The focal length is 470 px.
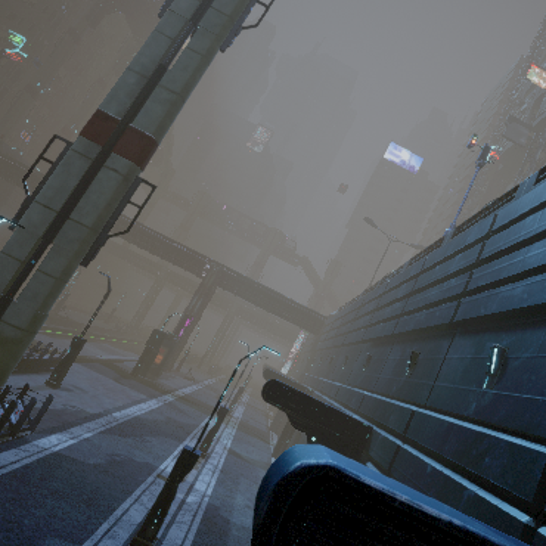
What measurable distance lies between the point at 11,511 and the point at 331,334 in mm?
29442

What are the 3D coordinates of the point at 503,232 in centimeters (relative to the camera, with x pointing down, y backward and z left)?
(-105, -1138, -597)

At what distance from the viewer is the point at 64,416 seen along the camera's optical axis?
20.1 meters

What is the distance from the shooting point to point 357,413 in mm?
18093

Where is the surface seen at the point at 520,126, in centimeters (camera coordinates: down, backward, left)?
(-1681, -5020, -2833)

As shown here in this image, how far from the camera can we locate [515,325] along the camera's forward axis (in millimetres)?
8888

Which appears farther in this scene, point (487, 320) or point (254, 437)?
point (254, 437)

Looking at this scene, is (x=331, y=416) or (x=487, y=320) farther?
(x=331, y=416)

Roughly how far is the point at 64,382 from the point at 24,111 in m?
48.8

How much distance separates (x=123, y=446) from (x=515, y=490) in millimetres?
16647

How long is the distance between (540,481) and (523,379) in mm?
2273

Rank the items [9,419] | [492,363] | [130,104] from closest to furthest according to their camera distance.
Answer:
[492,363], [9,419], [130,104]

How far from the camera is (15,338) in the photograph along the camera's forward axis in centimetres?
1543

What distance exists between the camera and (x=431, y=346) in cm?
1336

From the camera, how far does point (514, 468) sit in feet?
21.2

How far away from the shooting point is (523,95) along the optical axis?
6117cm

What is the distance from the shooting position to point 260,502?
8.97ft

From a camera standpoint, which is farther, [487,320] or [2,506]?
[2,506]

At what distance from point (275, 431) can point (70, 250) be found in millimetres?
31692

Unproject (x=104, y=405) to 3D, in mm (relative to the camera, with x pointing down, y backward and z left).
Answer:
(6515, -24888, 8052)

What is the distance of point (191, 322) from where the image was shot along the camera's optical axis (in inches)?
1907

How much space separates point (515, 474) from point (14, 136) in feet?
270

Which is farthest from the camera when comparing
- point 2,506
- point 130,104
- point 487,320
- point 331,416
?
point 130,104
